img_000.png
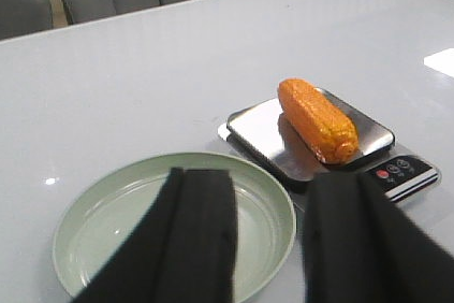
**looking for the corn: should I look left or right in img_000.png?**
Right

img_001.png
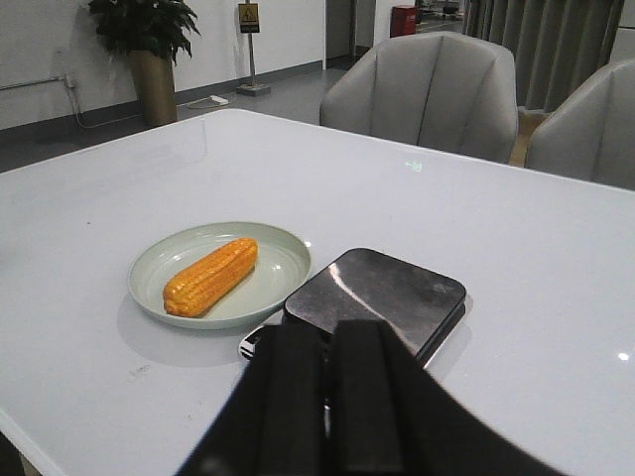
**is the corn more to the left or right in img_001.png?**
Left

